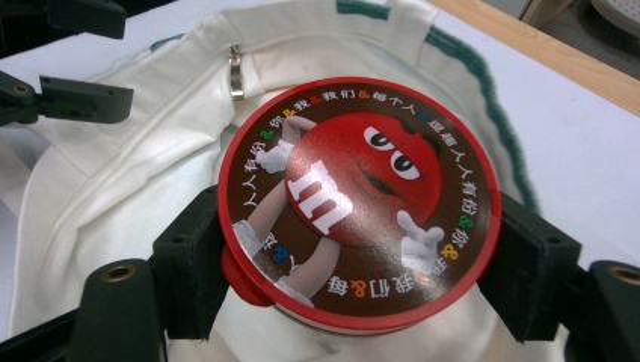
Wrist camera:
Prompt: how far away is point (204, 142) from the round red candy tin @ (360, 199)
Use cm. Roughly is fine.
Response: 18

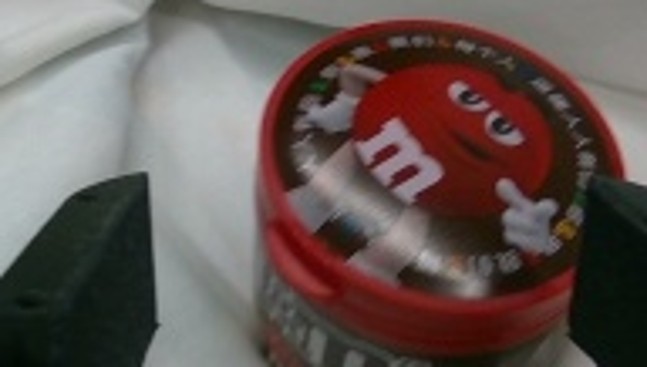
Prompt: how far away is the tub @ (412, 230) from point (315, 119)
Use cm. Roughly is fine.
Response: 3

